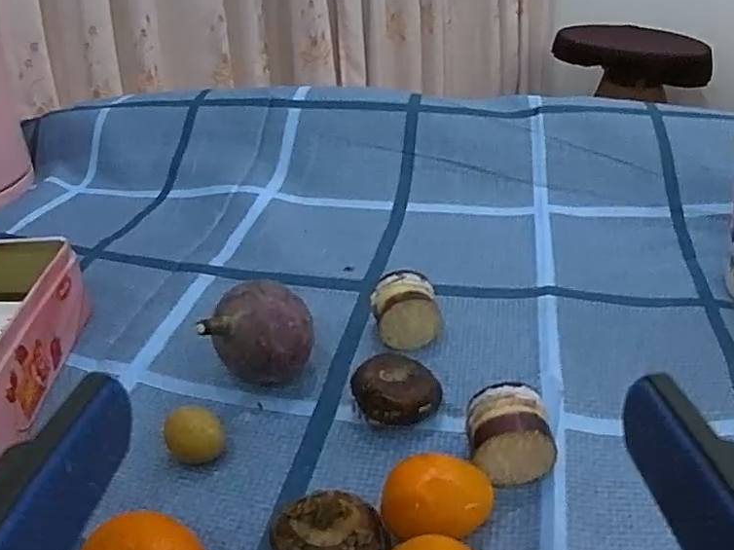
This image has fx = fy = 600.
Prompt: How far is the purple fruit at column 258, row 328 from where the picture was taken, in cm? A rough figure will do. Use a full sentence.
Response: In this image, the depth of the purple fruit at column 258, row 328 is roughly 26 centimeters.

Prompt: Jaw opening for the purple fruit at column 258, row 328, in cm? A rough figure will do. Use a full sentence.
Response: The purple fruit at column 258, row 328 has a width of 5 centimeters.

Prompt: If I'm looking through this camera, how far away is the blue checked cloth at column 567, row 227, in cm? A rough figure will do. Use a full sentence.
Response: The depth of the blue checked cloth at column 567, row 227 is 40 centimeters.

